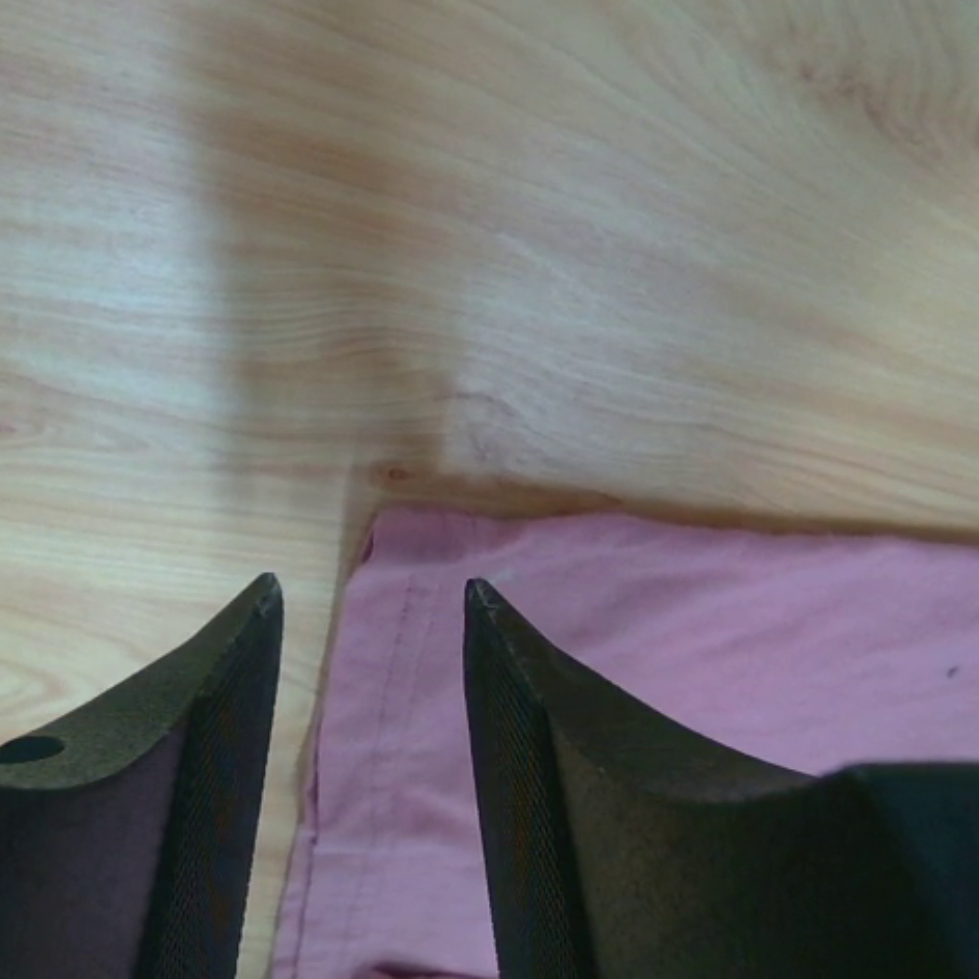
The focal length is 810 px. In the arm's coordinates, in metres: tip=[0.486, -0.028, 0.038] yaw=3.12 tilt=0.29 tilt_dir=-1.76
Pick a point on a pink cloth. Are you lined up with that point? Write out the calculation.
Pink cloth: at (816, 652)
Spot straight below the gripper: (366, 533)
Gap right in the picture ≈ 0.110 m
Gap up in the picture ≈ -0.041 m
Picture right, in the arm's axes = (cos(yaw), sin(yaw)) = (cos(3.12), sin(3.12)) = (-1.000, 0.022)
Picture up, in the arm's axes = (-sin(yaw), cos(yaw)) = (-0.022, -1.000)
Move = gap right × picture right + gap up × picture up = 0.110 × (-1.000, 0.022) + (-0.041) × (-0.022, -1.000) = (-0.109, 0.043) m
Goal = tip + move = (0.486, -0.028) + (-0.109, 0.043) = (0.377, 0.015) m
Length of the move = √((-0.109)² + 0.043²) = 0.117 m
Lined up (within 0.02 m)? 0.117 ≥ 0.02, so no
